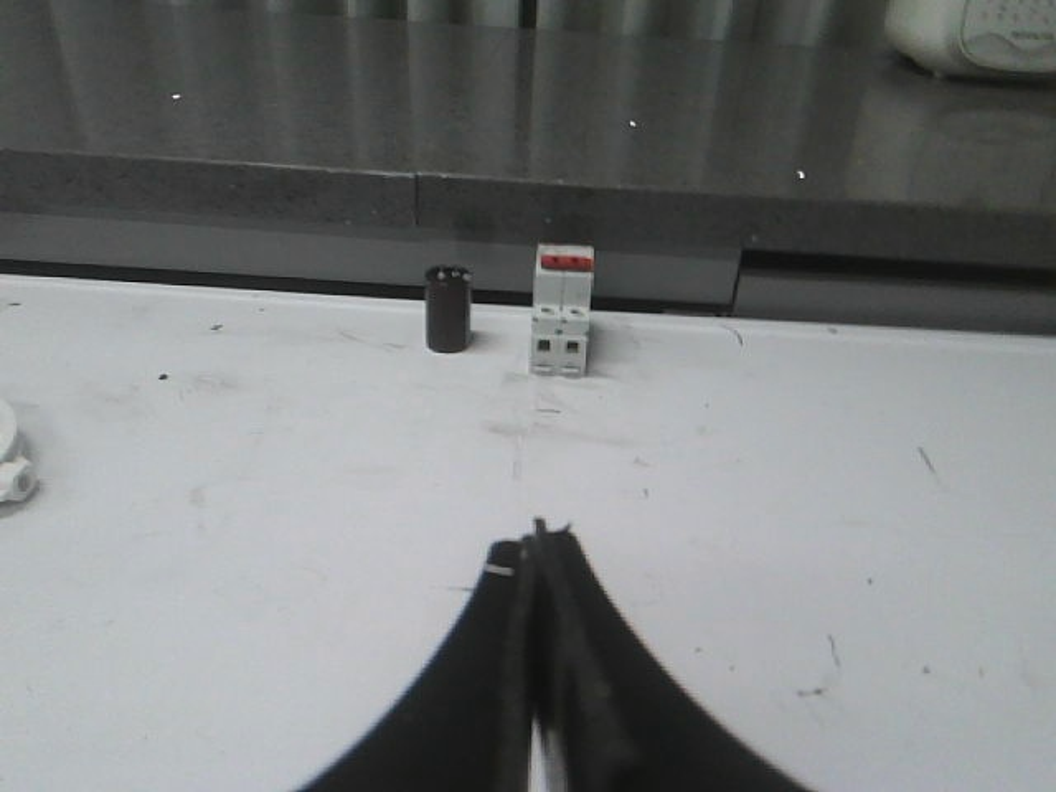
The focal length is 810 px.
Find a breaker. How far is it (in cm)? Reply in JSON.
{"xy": [563, 268], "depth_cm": 48.6}
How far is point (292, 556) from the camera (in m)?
0.368
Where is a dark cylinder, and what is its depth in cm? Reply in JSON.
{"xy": [449, 292], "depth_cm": 50.6}
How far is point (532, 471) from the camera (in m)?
0.427
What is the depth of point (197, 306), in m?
0.570
